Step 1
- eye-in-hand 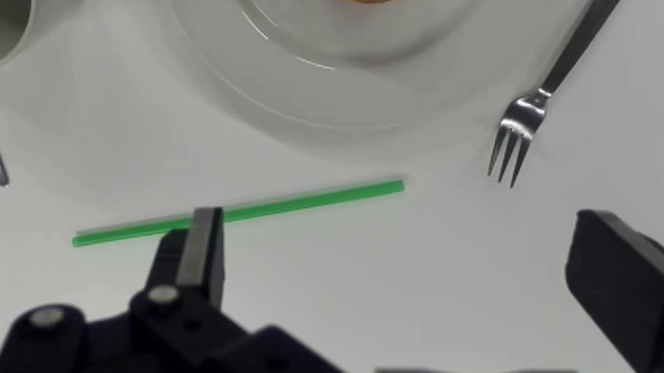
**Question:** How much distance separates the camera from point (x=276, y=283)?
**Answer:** 48.9cm

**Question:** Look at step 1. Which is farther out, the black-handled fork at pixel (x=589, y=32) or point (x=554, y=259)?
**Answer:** point (x=554, y=259)

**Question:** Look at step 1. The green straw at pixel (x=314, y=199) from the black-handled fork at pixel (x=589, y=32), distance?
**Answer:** 21.1cm

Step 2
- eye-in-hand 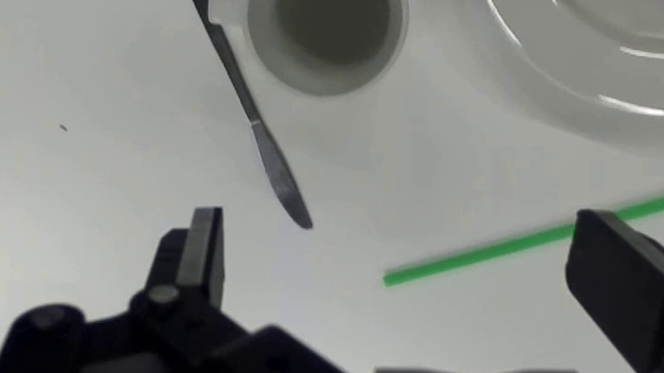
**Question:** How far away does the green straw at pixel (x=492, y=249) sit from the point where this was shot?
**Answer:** 46.7cm

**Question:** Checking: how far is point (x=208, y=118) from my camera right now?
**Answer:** 46.4cm

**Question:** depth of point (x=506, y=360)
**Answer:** 48.8cm

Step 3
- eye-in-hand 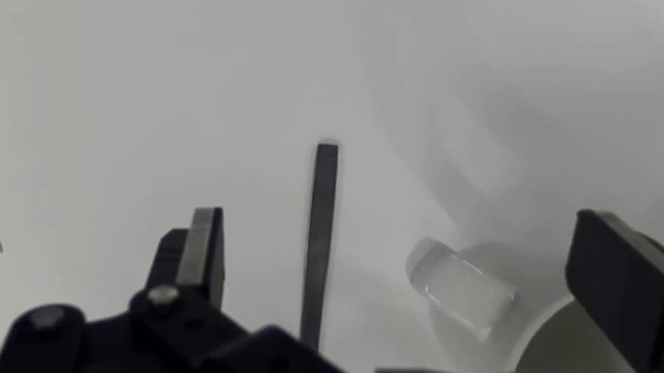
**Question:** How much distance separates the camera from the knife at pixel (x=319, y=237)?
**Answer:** 30.0cm

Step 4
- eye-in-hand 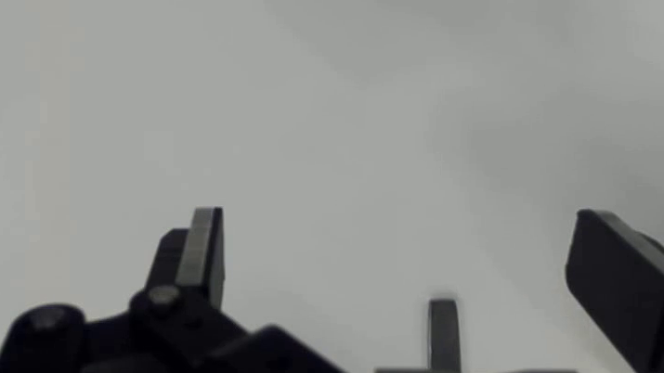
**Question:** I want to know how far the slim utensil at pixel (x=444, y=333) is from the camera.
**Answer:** 24.2cm

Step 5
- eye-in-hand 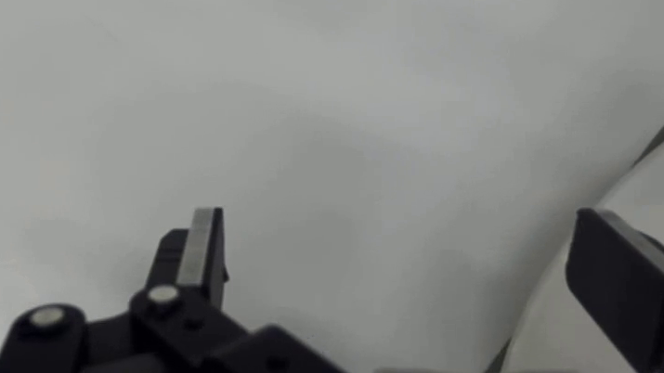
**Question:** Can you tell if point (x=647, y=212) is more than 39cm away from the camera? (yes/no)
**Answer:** no

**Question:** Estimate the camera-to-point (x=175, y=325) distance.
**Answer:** 10.6cm

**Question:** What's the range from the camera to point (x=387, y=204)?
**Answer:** 21.2cm

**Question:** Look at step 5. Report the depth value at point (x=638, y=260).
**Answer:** 13.9cm

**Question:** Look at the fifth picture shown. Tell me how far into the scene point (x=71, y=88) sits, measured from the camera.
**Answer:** 20.7cm

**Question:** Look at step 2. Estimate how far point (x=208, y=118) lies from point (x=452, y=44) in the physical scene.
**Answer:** 18.1cm

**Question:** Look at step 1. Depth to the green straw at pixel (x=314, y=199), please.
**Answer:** 46.3cm

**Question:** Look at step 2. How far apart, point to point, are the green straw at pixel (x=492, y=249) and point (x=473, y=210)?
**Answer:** 3.2cm

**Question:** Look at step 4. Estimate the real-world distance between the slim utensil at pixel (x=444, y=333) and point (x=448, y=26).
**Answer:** 11.4cm

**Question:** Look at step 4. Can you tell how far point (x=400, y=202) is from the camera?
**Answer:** 24.1cm

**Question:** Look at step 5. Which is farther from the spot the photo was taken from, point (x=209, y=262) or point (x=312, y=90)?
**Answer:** point (x=312, y=90)

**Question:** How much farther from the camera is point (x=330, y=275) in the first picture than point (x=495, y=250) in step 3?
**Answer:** 17.2cm

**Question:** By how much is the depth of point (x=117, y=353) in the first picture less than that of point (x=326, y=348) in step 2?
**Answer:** 39.6cm

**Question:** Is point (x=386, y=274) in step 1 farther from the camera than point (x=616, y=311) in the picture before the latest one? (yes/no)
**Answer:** yes

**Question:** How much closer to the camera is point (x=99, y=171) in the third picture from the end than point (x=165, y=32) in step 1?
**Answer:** 13.7cm

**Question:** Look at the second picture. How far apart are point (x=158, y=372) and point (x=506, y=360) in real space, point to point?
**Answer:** 42.0cm

